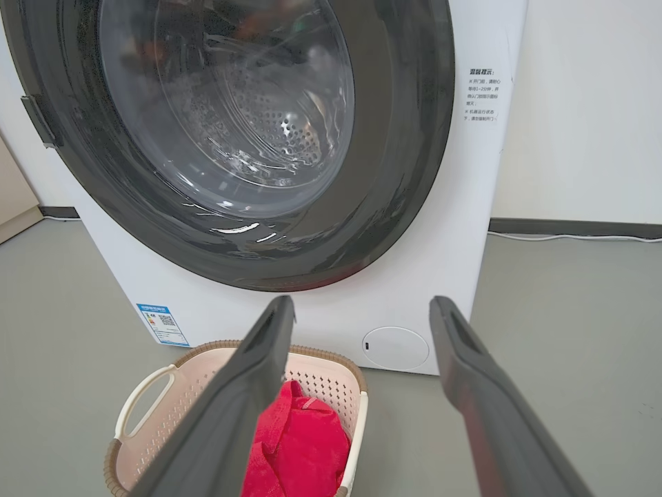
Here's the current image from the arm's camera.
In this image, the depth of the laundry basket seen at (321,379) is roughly 521 millimeters.
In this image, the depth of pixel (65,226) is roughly 1371 millimeters.
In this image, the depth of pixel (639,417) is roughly 496 millimeters.
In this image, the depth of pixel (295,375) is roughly 537 millimeters.
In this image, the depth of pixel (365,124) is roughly 375 millimeters.
